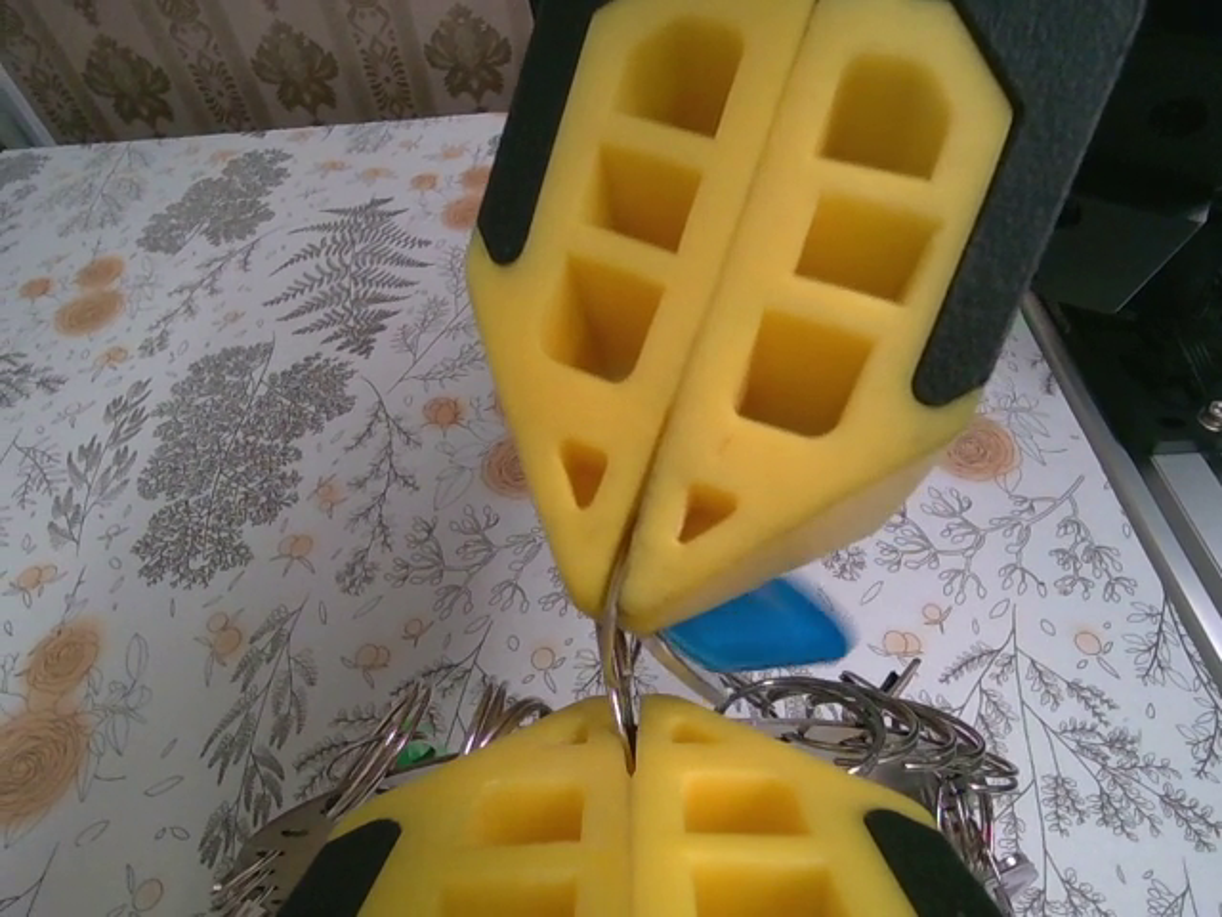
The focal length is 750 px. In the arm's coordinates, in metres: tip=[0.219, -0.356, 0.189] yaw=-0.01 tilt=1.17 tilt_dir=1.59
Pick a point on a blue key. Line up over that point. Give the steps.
Blue key: at (778, 625)
Where the gripper would land: (631, 732)
Error right in the picture ≈ 0.022 m
Error up in the picture ≈ 0.018 m
Picture right, in the arm's axes = (cos(yaw), sin(yaw)) = (cos(-0.01), sin(-0.01)) = (1.000, -0.010)
Picture up, in the arm's axes = (-sin(yaw), cos(yaw)) = (0.010, 1.000)
Move = error right * picture right + error up * picture up = 0.022 * (1.000, -0.010) + 0.018 * (0.010, 1.000) = (0.022, 0.018) m
Target = tip + move = (0.219, -0.356) + (0.022, 0.018) = (0.241, -0.338) m
Distance to move = sqrt(0.022^2 + 0.018^2) = 0.028 m
Already lined up (within 0.02 m)? 0.028 >= 0.02, so no
